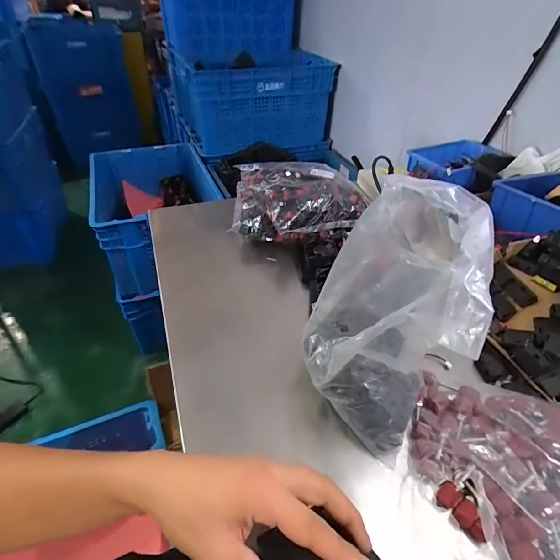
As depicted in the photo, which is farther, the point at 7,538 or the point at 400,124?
the point at 400,124

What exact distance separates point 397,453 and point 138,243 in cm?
101.0

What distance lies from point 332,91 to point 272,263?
1.062 meters

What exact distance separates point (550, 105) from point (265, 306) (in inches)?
28.85

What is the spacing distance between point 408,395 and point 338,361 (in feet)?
0.269

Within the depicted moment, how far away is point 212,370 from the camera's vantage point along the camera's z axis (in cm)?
47.7

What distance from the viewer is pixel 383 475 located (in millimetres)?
341

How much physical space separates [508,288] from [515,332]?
6.0cm

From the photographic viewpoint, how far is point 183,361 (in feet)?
1.627

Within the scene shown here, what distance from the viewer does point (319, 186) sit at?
0.598 m

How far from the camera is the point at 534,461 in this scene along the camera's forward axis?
0.318m

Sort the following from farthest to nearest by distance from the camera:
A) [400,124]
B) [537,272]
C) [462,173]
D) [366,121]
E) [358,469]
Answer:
[366,121], [400,124], [462,173], [537,272], [358,469]

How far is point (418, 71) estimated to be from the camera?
41.28 inches

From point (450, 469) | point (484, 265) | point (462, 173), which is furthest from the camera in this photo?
point (462, 173)

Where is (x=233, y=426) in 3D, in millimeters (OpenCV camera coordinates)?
(-52, 161, 400)

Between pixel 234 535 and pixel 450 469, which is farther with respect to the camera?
pixel 450 469

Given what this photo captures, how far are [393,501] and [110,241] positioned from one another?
1073 mm

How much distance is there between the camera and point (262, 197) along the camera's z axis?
0.616 metres

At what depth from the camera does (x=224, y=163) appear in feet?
4.573

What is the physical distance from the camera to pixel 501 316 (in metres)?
0.470

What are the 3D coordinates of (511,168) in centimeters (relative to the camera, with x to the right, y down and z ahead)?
(49.0, -23.5, 76.6)

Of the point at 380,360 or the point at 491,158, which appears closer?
the point at 380,360

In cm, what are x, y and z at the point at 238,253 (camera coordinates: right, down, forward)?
(-7.4, -4.6, 64.1)
